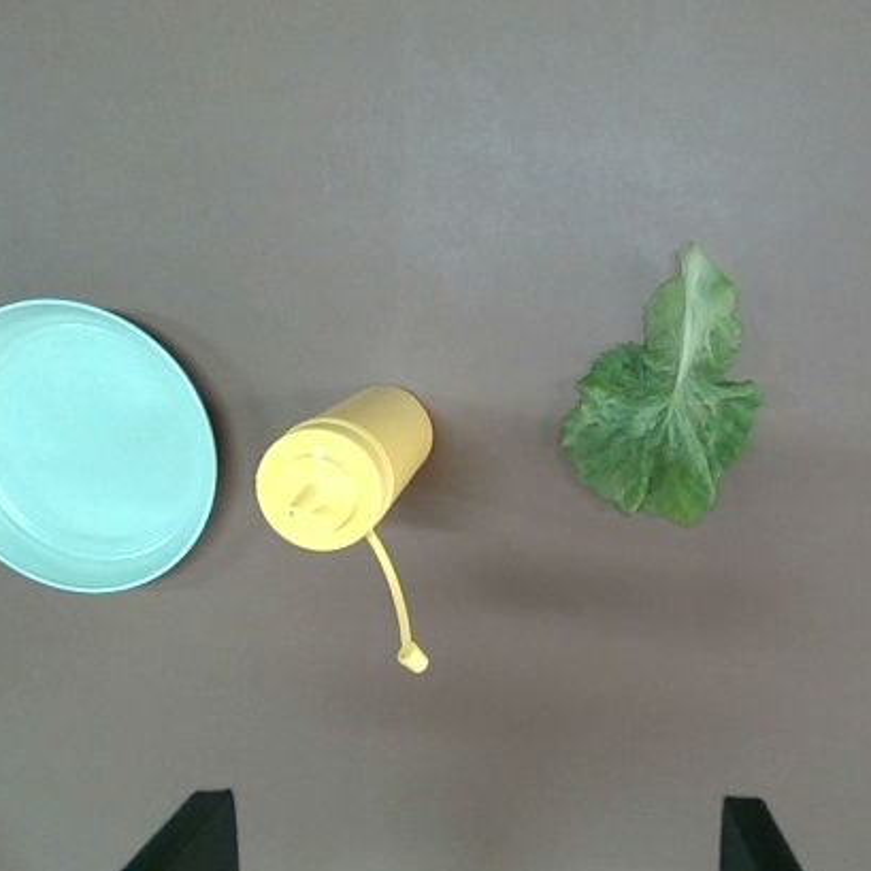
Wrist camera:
### If this photo were flipped top-to-bottom, would the leaf appear to the left or right of the yellow squeeze bottle @ (335, 473)?
right

### Approaching the leaf to sweep it apart from the yellow squeeze bottle @ (335, 473): come at it from the left or right, in camera terms?
left

### Imagine wiping the image blank with a sideways stroke beginning at the right border. Does the mint-green plate @ (71, 437) vanish ahead of the centre point?
no

### Compared with the right side of the image, does the left side show more or less of the mint-green plate @ (71, 437)?
more

